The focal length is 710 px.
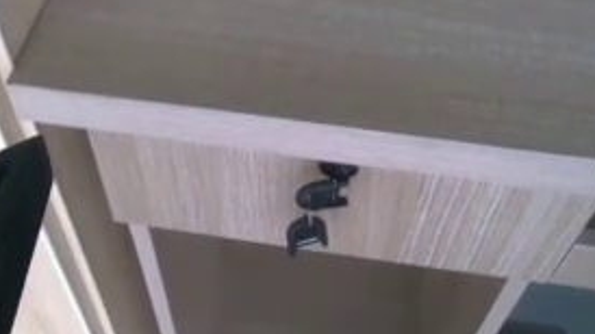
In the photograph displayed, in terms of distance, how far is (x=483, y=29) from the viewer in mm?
409

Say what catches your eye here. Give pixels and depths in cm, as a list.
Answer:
- drawer key [315, 200]: 39.6 cm

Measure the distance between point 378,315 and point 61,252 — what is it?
0.537 m

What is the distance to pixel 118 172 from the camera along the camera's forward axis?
1.445 feet

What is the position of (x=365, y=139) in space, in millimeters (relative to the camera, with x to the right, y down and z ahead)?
(34, -13, 362)

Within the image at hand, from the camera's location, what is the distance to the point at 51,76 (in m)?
0.370

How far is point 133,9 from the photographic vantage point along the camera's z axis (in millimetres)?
403

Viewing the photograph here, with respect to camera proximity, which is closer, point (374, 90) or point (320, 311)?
point (374, 90)

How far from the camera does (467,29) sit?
0.409 meters

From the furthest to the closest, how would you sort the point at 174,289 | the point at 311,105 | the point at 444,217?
1. the point at 174,289
2. the point at 444,217
3. the point at 311,105

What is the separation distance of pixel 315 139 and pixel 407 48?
0.077 m

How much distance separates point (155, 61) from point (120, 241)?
240mm

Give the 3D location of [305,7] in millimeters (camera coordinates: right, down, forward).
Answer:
(4, -89, 412)

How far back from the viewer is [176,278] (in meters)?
0.647

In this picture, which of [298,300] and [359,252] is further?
[298,300]

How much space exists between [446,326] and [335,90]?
426 millimetres

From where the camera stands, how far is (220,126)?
36.8 cm

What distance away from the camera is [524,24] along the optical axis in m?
0.414
